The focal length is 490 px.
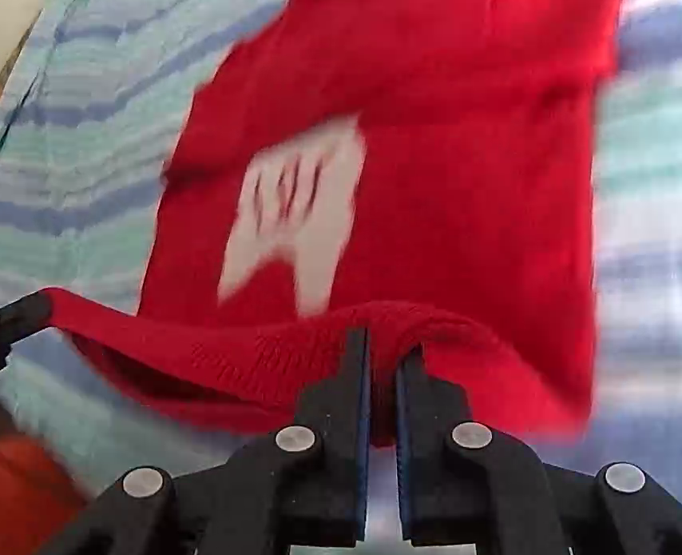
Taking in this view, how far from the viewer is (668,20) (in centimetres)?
17.8

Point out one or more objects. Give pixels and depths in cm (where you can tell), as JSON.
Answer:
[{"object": "orange rug", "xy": [12, 505]}, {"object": "sweater", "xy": [451, 81], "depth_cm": 24.6}, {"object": "emblem", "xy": [291, 217], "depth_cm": 29.5}]

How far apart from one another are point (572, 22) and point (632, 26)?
0.032m

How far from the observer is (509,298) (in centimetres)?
18.8

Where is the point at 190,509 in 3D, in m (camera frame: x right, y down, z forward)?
(-0.025, 0.039, 0.072)

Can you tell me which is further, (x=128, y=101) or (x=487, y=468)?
(x=128, y=101)

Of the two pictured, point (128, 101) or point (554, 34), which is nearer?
point (554, 34)

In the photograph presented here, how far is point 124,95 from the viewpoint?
682 millimetres

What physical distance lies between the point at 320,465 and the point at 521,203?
15.7 cm

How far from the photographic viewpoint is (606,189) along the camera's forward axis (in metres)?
0.179

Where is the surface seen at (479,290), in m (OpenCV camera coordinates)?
(0.057, 0.006, 0.198)

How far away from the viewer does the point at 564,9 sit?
0.215 meters

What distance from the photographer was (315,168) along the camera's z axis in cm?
29.8

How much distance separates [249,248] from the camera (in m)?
0.311

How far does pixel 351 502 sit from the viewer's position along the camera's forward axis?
2.85 inches

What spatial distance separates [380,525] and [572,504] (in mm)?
135

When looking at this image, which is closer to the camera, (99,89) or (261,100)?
(261,100)

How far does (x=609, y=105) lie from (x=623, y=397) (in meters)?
0.128
